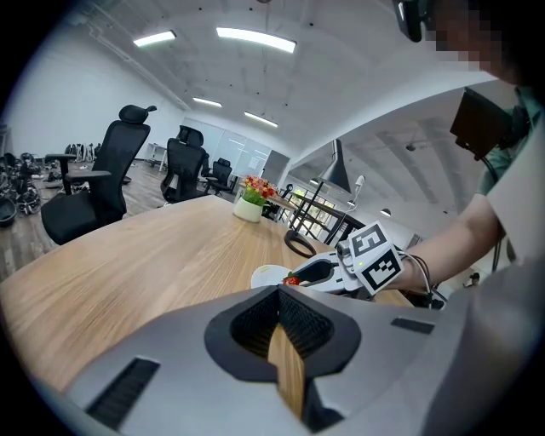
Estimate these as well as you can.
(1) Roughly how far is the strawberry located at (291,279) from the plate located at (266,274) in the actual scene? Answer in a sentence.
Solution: I get 6.1 cm.
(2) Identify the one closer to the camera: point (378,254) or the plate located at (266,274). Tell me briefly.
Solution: Should be point (378,254).
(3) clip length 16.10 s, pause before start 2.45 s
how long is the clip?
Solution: 16.10 s
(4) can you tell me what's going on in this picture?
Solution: someone is using a hand-held gripper with black and white markers over a wooden table in an office with black chairs.
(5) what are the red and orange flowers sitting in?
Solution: a whitish pot
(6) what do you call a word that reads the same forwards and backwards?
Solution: it's called a palindrome.
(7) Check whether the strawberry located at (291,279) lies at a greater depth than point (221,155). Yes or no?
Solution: No
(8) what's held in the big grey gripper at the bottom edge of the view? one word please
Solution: nothing
